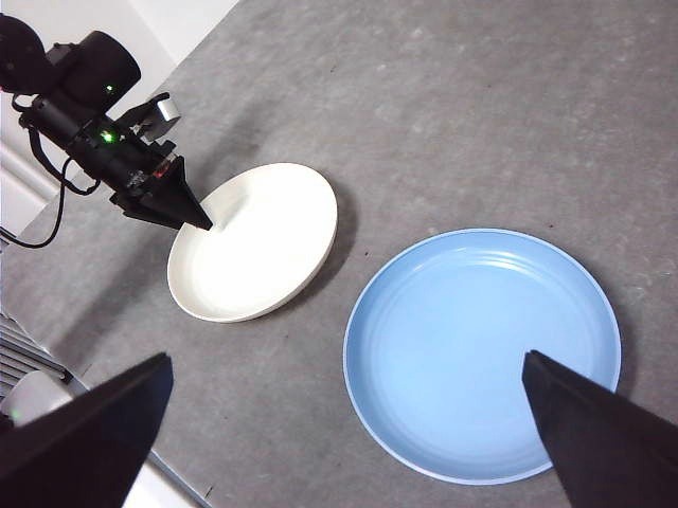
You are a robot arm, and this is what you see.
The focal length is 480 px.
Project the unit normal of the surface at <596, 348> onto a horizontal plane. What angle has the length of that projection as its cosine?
~51 degrees.
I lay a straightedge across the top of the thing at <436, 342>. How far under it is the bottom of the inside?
~20mm.
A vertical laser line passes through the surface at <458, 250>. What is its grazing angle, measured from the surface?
~56 degrees.
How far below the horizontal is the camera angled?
~50 degrees.
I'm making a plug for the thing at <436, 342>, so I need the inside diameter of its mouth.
~187mm.
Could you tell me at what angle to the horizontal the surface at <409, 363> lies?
~4 degrees.
